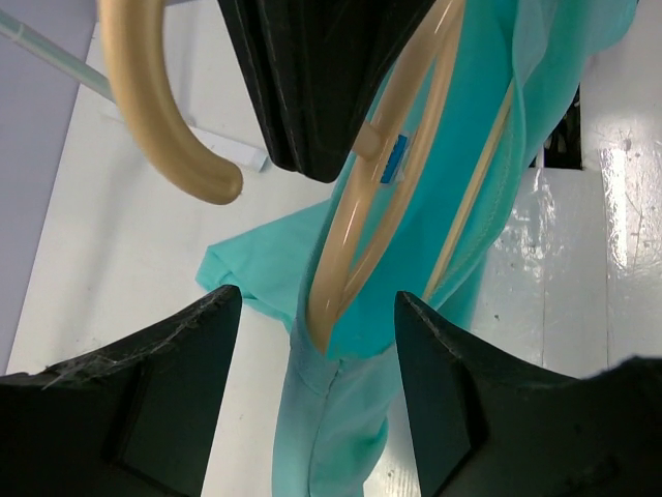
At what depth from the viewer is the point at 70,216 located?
704 millimetres

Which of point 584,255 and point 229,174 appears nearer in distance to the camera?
point 229,174

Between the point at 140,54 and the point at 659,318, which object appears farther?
the point at 659,318

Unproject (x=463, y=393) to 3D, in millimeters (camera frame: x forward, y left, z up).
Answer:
(70, -23, -25)

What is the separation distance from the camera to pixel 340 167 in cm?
10.9

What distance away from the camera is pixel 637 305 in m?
0.401

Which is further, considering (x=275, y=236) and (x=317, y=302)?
(x=275, y=236)

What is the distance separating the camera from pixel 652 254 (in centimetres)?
40.8

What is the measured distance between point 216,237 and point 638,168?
1.720 ft

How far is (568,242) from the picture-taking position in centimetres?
43.4

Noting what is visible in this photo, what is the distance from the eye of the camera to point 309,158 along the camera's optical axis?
10.1 cm

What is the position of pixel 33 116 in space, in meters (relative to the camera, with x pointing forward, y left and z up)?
(0.704, 0.522, 0.238)

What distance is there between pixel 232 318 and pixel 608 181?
0.456 metres

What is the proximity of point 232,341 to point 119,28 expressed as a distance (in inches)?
4.05

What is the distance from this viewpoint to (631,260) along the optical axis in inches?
16.22

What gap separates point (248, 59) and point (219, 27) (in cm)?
70.3

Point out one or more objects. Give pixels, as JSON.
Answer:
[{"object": "pale cream-beige hanger", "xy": [398, 171]}]

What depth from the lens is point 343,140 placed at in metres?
0.104
